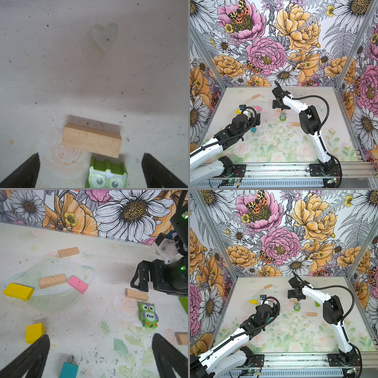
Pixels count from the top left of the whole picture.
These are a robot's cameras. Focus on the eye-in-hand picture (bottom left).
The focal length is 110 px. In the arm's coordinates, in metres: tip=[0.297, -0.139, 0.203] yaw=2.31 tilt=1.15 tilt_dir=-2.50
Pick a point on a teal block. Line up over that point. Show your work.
Teal block: pixel (68, 370)
Where the gripper would land: (82, 359)
Gap right in the image ≈ -0.027 m
Gap up in the image ≈ -0.018 m
Image right, in the arm's axes = (cos(yaw), sin(yaw)) = (cos(2.31), sin(2.31)) = (-0.674, 0.739)
Image up, in the arm's axes = (-sin(yaw), cos(yaw)) = (-0.739, -0.674)
Move = gap right × image right + gap up × image up = -0.027 × (-0.674, 0.739) + (-0.018) × (-0.739, -0.674) = (0.032, -0.008) m
New position = tip + move = (0.297, -0.139) + (0.032, -0.008) = (0.329, -0.147) m
Length of the move = √(0.032² + (-0.008)²) = 0.033 m
Already lined up (within 0.02 m)? 0.033 ≥ 0.02, so no
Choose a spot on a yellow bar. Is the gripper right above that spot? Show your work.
Yellow bar: pixel (18, 290)
Where the gripper would land: (82, 359)
Gap right in the image ≈ -0.185 m
Gap up in the image ≈ 0.139 m
Image right, in the arm's axes = (cos(yaw), sin(yaw)) = (cos(2.31), sin(2.31)) = (-0.674, 0.739)
Image up, in the arm's axes = (-sin(yaw), cos(yaw)) = (-0.739, -0.674)
Move = gap right × image right + gap up × image up = -0.185 × (-0.674, 0.739) + 0.139 × (-0.739, -0.674) = (0.022, -0.230) m
New position = tip + move = (0.297, -0.139) + (0.022, -0.230) = (0.319, -0.369) m
Length of the move = √(0.022² + (-0.230)²) = 0.231 m
Lined up (within 0.02 m)? 0.231 ≥ 0.02, so no
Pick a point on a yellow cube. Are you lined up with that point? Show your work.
Yellow cube: pixel (34, 332)
Where the gripper would land: (82, 359)
Gap right in the image ≈ -0.107 m
Gap up in the image ≈ 0.042 m
Image right, in the arm's axes = (cos(yaw), sin(yaw)) = (cos(2.31), sin(2.31)) = (-0.674, 0.739)
Image up, in the arm's axes = (-sin(yaw), cos(yaw)) = (-0.739, -0.674)
Move = gap right × image right + gap up × image up = -0.107 × (-0.674, 0.739) + 0.042 × (-0.739, -0.674) = (0.041, -0.107) m
New position = tip + move = (0.297, -0.139) + (0.041, -0.107) = (0.338, -0.246) m
Length of the move = √(0.041² + (-0.107)²) = 0.115 m
Lined up (within 0.02 m)? 0.115 ≥ 0.02, so no
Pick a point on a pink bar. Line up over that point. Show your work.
Pink bar: pixel (78, 284)
Where the gripper would land: (82, 359)
Gap right in the image ≈ -0.034 m
Gap up in the image ≈ 0.180 m
Image right, in the arm's axes = (cos(yaw), sin(yaw)) = (cos(2.31), sin(2.31)) = (-0.674, 0.739)
Image up, in the arm's axes = (-sin(yaw), cos(yaw)) = (-0.739, -0.674)
Move = gap right × image right + gap up × image up = -0.034 × (-0.674, 0.739) + 0.180 × (-0.739, -0.674) = (-0.110, -0.146) m
New position = tip + move = (0.297, -0.139) + (-0.110, -0.146) = (0.187, -0.285) m
Length of the move = √((-0.110)² + (-0.146)²) = 0.183 m
Already lined up (within 0.02 m)? 0.183 ≥ 0.02, so no
